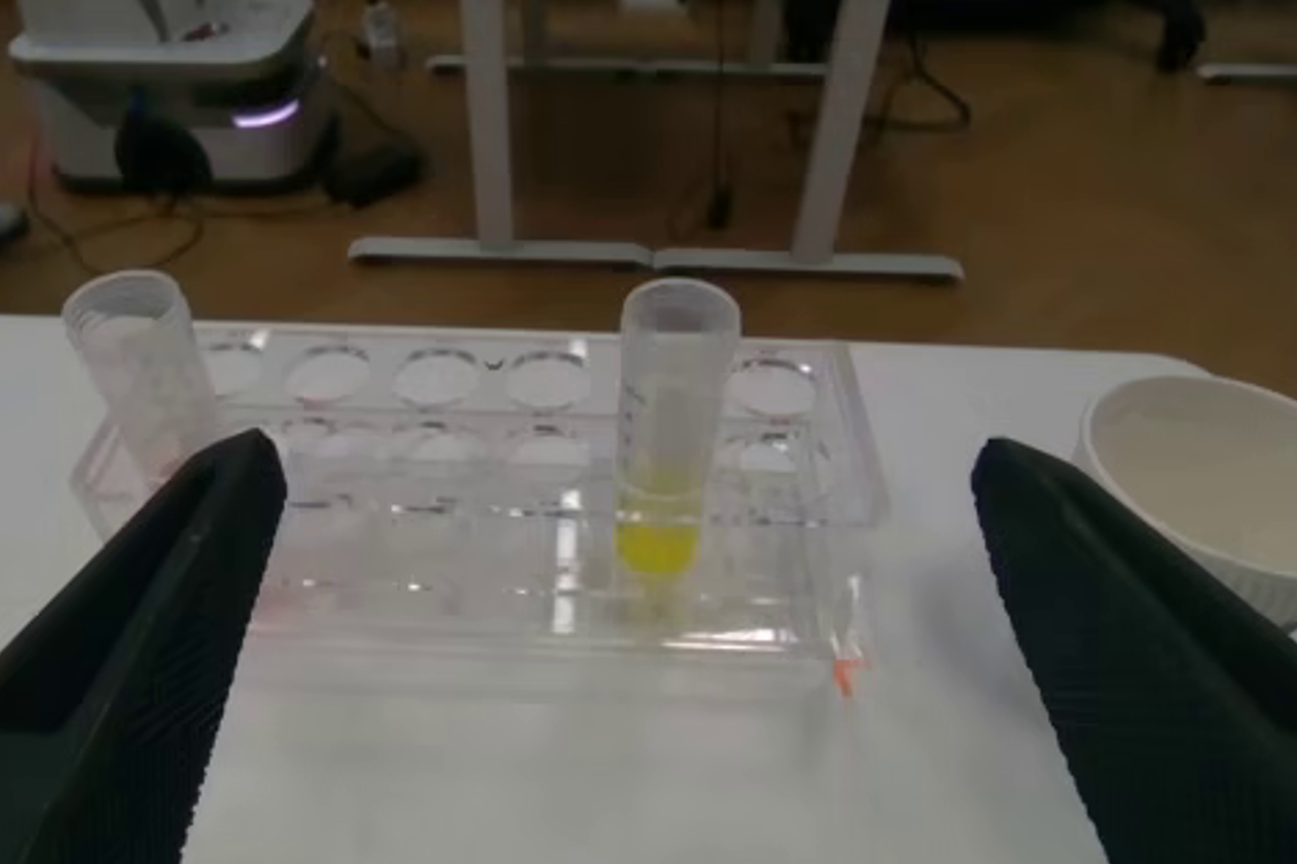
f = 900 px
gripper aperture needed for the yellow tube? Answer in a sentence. The span of the yellow tube from edge to edge is 1.0 inches.
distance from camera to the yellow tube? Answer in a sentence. The yellow tube sits 9.4 inches from the camera.
